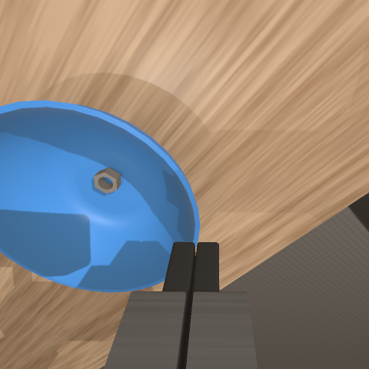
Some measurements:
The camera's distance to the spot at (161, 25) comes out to 13.3 cm.
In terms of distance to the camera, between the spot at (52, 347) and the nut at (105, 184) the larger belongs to the spot at (52, 347).
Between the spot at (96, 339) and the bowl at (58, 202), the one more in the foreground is the bowl at (58, 202).
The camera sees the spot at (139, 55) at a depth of 14.3 cm.
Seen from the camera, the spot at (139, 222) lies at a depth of 20.4 cm.
